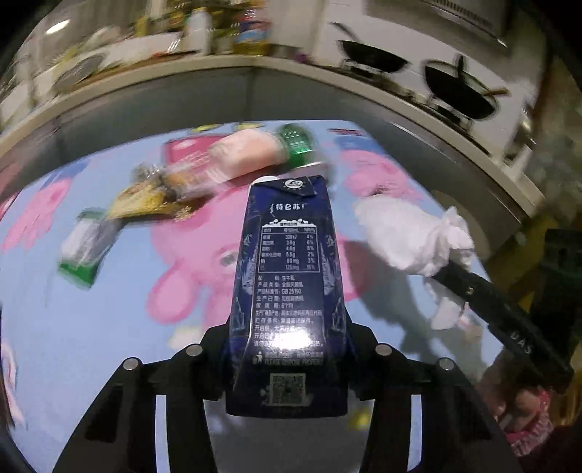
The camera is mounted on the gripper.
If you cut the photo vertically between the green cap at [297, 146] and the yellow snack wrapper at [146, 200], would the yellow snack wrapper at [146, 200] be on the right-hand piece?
no

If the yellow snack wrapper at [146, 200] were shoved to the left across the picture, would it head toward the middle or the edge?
the edge

